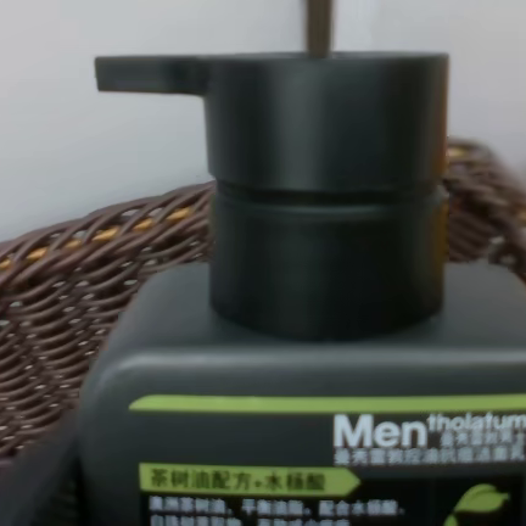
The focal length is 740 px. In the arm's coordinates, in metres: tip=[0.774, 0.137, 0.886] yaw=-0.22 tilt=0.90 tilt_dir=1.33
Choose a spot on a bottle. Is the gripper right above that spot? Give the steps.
Bottle: pixel (330, 342)
Going straight down, the gripper lands at: (320, 419)
Offset right in the image ≈ 0.000 m
Offset up in the image ≈ 0.001 m
Image right, in the arm's axes = (cos(yaw), sin(yaw)) = (cos(-0.22), sin(-0.22)) = (0.976, -0.218)
Image up, in the arm's axes = (-sin(yaw), cos(yaw)) = (0.218, 0.976)
Move = offset right × image right + offset up × image up = 0.000 × (0.976, -0.218) + 0.001 × (0.218, 0.976) = (0.000, 0.001) m
Target = tip + move = (0.774, 0.137) + (0.000, 0.001) = (0.774, 0.138) m
Length of the move = √(0.000² + 0.001²) = 0.001 m
Lined up (within 0.02 m)? 0.001 < 0.02, so yes
